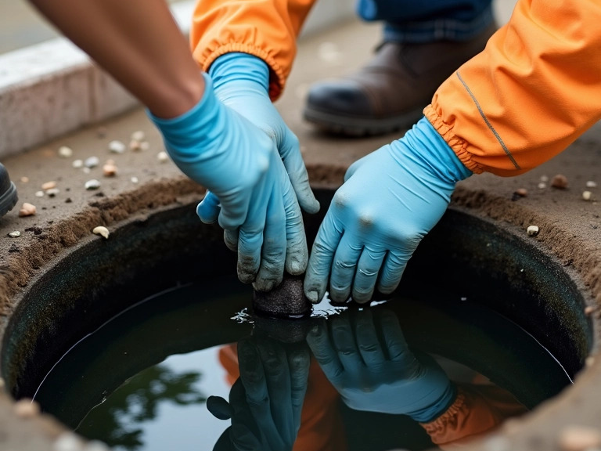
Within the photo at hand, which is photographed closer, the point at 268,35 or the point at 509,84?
the point at 509,84

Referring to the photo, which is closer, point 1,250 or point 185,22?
point 1,250

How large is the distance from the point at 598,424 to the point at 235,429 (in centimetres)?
54

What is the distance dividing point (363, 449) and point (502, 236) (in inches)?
19.3

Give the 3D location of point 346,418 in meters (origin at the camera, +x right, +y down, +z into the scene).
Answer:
(0.07, 0.29, 1.13)

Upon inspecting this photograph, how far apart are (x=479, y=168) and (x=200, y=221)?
533 mm

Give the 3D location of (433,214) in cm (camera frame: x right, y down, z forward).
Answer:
(22, -2, 125)

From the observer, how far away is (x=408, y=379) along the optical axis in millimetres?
1238

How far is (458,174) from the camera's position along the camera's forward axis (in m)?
1.24

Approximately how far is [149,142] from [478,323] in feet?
2.55

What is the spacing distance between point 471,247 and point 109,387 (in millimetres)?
690

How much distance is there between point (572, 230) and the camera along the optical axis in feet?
4.11

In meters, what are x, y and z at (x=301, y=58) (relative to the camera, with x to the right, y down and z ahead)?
(0.00, -0.48, 2.22)

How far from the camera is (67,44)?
1.83 meters

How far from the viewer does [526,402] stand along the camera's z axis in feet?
3.90

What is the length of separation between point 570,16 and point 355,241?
462 mm

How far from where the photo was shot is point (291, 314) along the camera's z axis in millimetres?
1344

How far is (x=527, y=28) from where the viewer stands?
1.15 metres

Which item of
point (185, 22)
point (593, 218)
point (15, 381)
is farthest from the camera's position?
point (185, 22)

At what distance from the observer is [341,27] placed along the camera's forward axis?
2548 millimetres

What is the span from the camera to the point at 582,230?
125 centimetres

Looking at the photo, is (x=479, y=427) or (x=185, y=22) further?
(x=185, y=22)

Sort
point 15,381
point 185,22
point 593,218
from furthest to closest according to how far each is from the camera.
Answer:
1. point 185,22
2. point 593,218
3. point 15,381
